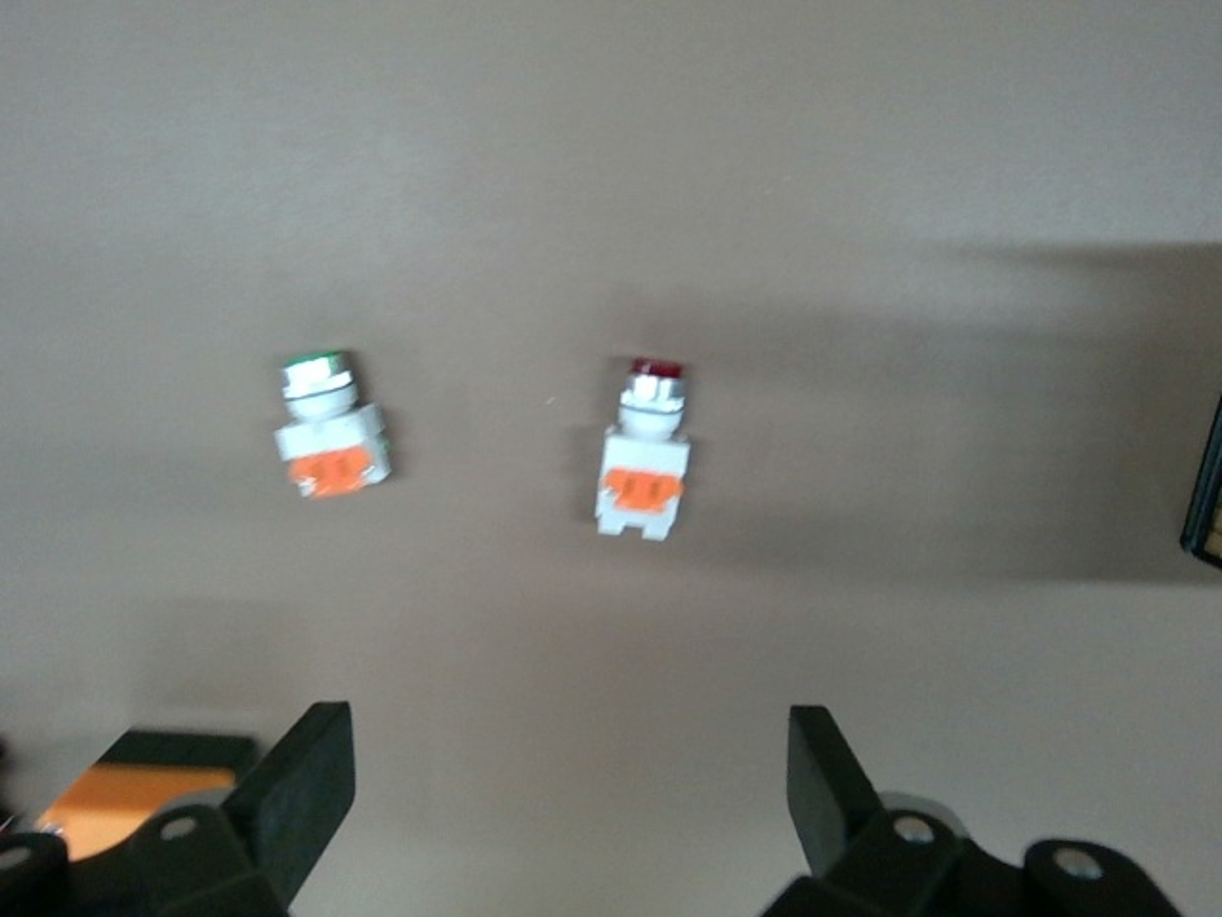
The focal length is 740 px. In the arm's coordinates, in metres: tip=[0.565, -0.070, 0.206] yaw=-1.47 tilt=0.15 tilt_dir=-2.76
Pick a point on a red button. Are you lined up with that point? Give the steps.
Red button: pixel (644, 461)
Where the gripper would land: (577, 493)
Gap right in the picture: about 0.030 m
Gap up in the picture: about 0.022 m
Picture right, in the arm's axes = (cos(yaw), sin(yaw)) = (cos(-1.47), sin(-1.47)) = (0.101, -0.995)
Picture up, in the arm's axes = (-sin(yaw), cos(yaw)) = (0.995, 0.101)
Move = gap right * picture right + gap up * picture up = 0.030 * (0.101, -0.995) + 0.022 * (0.995, 0.101) = (0.025, -0.028) m
Target = tip + move = (0.565, -0.070) + (0.025, -0.028) = (0.590, -0.098) m
Distance to move = sqrt(0.025^2 + (-0.028)^2) = 0.038 m
Lined up (within 0.02 m)? 0.038 >= 0.02, so no
